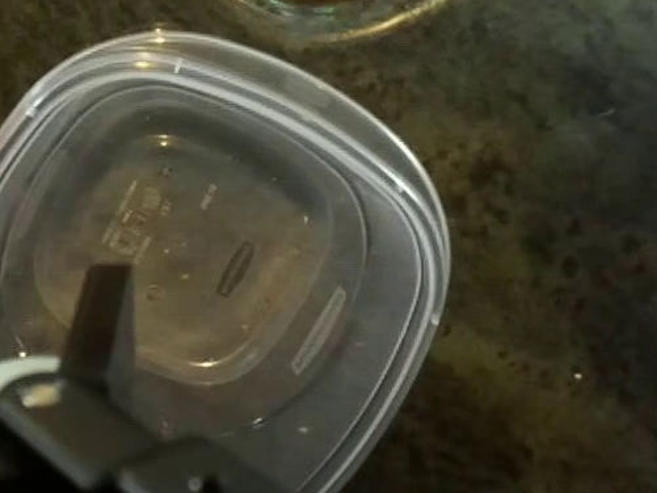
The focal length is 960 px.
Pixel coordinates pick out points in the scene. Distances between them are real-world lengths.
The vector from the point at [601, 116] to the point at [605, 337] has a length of 3.8 inches.
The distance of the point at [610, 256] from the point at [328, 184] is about 5.0 inches.
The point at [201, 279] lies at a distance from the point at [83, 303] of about 9.9 inches.
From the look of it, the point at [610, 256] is 16.4 inches from the camera.
